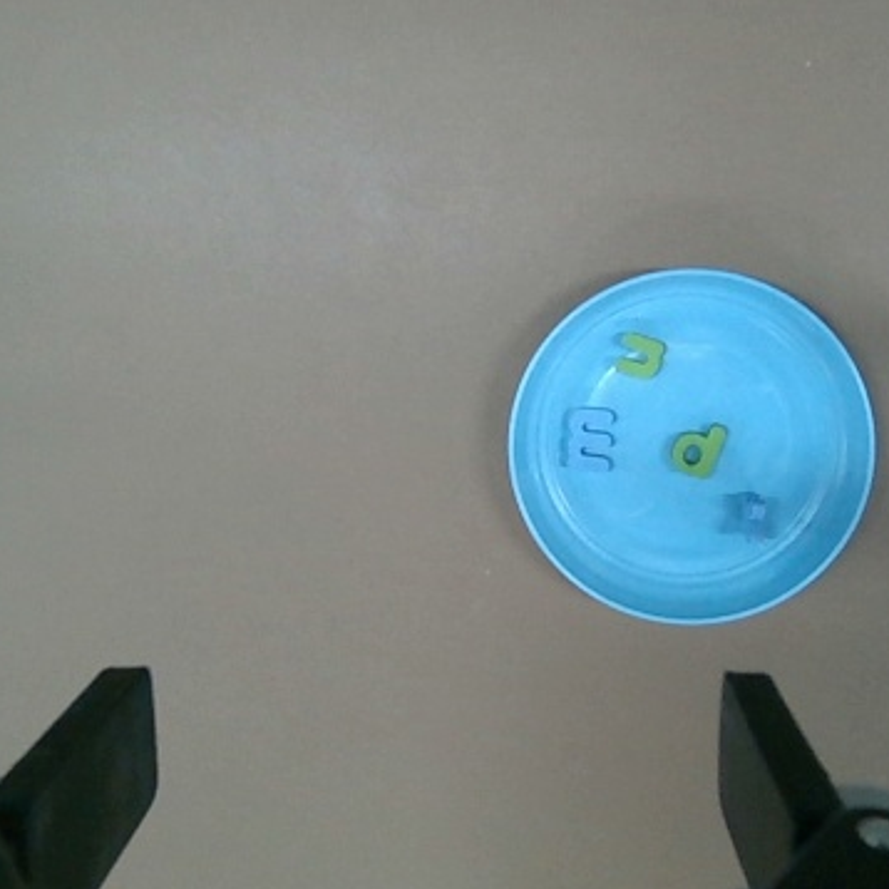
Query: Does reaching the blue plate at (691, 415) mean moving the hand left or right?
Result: right
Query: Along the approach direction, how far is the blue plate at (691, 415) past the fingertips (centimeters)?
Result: 39.0 centimeters
